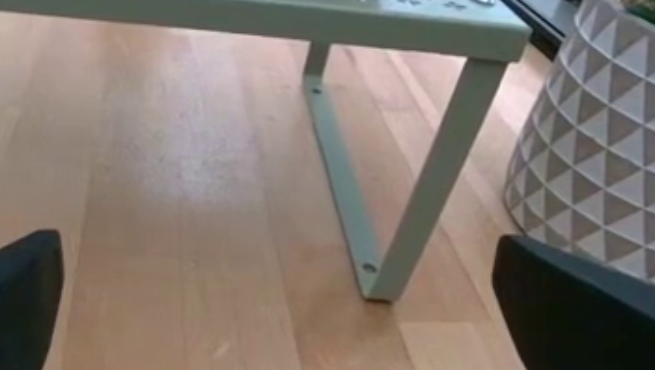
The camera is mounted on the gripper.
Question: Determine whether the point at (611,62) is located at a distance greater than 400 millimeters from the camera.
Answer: No

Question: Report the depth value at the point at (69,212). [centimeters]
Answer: 27.9 centimeters

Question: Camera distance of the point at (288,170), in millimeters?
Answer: 348 millimeters

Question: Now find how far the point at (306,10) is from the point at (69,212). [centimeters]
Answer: 16.4 centimeters

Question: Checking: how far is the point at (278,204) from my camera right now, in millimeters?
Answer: 321 millimeters

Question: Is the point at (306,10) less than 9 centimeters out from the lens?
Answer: No

